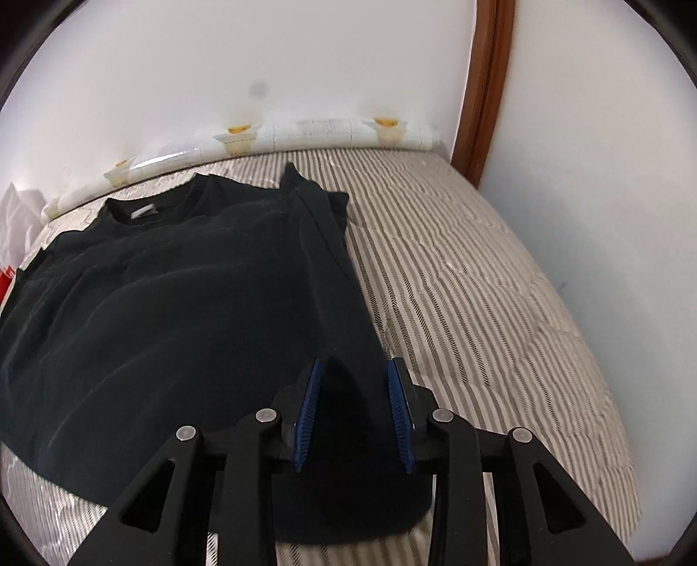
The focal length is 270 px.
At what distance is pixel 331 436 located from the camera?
0.345 feet

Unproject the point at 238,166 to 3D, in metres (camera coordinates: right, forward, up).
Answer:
(-0.171, 0.347, 0.198)

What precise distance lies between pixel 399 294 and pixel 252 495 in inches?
6.99

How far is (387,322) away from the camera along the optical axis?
0.19 m

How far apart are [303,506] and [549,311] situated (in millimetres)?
252

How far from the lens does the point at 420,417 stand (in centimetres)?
7.4

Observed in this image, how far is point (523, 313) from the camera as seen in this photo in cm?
19.9

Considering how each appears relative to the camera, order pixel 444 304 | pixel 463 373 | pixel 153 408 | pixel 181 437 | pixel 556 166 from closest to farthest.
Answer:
pixel 181 437
pixel 153 408
pixel 463 373
pixel 444 304
pixel 556 166

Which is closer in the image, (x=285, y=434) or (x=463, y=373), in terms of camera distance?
(x=285, y=434)

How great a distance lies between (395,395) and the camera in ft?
0.31

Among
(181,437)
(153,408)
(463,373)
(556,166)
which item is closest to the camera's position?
(181,437)

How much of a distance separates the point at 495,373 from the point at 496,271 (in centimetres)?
11.3

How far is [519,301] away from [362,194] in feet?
0.69

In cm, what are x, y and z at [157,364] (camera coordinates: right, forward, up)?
(-10.7, 11.6, -3.8)

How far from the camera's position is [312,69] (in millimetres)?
319

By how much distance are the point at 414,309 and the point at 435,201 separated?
181 mm

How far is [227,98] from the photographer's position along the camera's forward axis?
0.32 m

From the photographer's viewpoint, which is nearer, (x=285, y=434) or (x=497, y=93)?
(x=285, y=434)

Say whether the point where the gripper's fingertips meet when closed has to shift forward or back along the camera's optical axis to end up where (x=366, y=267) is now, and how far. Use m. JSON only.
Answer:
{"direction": "forward", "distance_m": 0.092}

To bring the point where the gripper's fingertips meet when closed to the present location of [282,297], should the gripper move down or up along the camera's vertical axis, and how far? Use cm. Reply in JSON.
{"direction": "up", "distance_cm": 3.5}

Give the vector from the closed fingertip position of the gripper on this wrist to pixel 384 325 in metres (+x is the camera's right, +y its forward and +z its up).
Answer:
(0.023, 0.056, 0.015)

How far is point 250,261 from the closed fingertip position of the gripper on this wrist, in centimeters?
9.3

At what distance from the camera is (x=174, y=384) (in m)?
0.11

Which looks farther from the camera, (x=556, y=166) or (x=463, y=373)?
(x=556, y=166)

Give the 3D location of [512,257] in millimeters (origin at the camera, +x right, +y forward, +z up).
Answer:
(176, 249, 41)

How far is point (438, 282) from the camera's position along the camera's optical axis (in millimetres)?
218

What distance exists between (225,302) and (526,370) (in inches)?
8.38
